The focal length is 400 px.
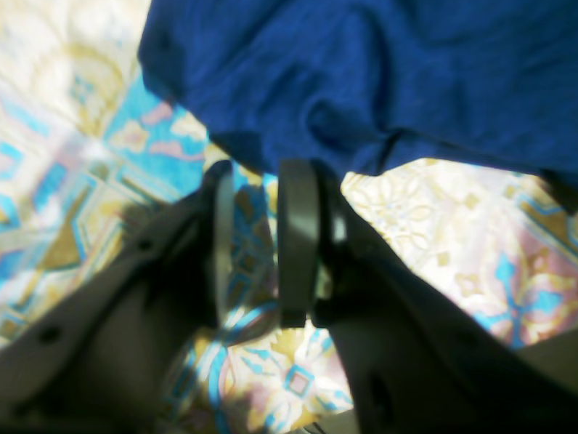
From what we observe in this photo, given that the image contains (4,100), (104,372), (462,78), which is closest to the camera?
(104,372)

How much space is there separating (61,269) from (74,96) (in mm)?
72

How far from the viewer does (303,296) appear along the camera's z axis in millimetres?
101

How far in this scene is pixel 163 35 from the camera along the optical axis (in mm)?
158

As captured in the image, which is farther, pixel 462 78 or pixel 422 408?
pixel 462 78

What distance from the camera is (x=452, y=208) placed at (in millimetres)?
207

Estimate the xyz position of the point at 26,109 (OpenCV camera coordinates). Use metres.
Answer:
(-0.104, -0.043, 0.150)

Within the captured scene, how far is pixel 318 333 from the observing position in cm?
19.5

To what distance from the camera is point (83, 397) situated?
58 mm

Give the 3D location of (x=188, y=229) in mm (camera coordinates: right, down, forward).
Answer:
(-24, 3, 91)

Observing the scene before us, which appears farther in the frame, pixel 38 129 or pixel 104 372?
pixel 38 129

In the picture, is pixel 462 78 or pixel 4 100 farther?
pixel 462 78

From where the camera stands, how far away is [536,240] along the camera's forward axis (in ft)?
0.730

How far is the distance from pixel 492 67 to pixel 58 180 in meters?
0.213

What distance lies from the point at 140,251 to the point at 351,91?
4.85 inches

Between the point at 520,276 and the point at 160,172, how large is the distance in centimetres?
19.7

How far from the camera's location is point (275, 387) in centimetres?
19.3

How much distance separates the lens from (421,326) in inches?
2.60

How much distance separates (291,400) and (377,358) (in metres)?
0.132

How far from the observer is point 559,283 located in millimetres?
229

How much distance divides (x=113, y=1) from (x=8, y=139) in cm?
7.0

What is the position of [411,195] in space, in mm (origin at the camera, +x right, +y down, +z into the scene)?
(61, -11, 201)

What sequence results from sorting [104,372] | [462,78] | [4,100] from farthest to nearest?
[462,78]
[4,100]
[104,372]
